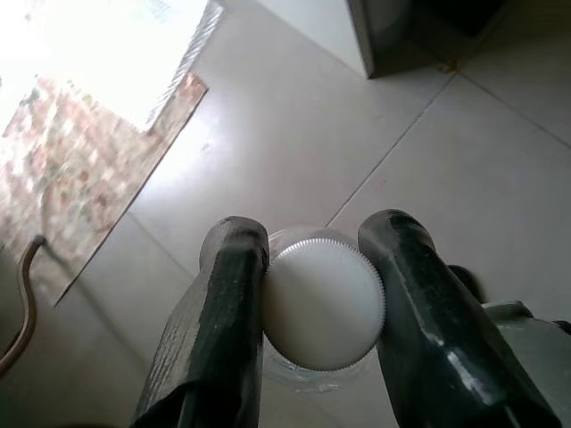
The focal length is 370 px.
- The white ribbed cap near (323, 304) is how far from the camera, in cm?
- About 7.8 centimeters.
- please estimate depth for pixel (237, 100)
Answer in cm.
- Maybe 69.5 centimeters.
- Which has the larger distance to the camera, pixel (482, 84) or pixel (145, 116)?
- It's pixel (145, 116).
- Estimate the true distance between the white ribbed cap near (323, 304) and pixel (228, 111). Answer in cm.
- The distance is about 67.1 centimeters.
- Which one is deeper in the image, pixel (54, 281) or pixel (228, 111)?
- Pixel (54, 281), it's more distant.
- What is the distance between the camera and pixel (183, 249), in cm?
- Around 74.5 centimeters.
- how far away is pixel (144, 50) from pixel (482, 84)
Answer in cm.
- approx 65.1 centimeters
